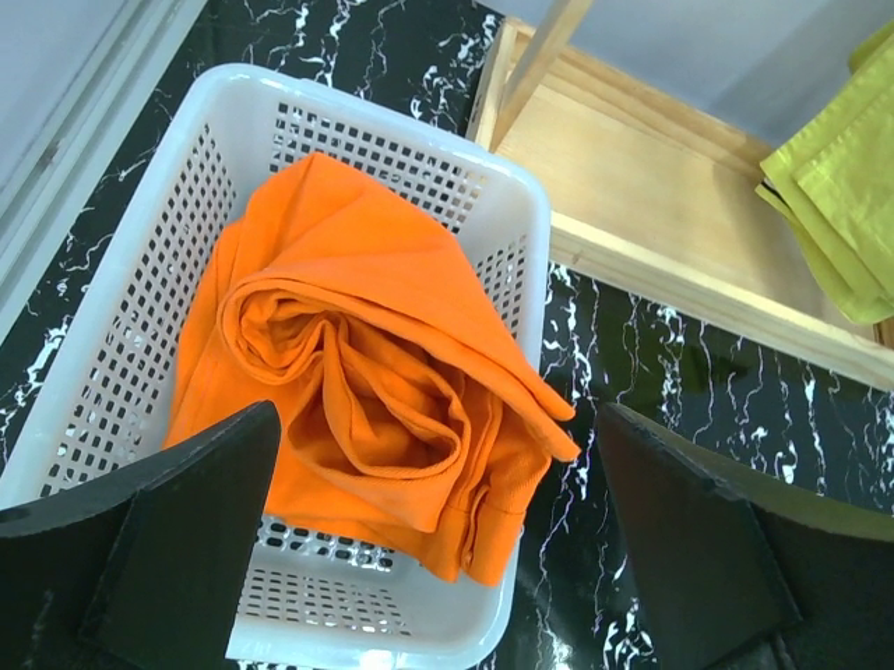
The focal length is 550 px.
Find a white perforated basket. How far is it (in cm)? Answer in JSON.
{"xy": [327, 600], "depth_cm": 32.2}
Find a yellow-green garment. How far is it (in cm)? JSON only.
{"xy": [830, 173], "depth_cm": 53.4}
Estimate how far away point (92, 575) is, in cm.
6.7
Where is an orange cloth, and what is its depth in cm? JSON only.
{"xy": [302, 289], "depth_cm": 28.6}
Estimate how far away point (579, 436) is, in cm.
48.2
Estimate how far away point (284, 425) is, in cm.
33.3
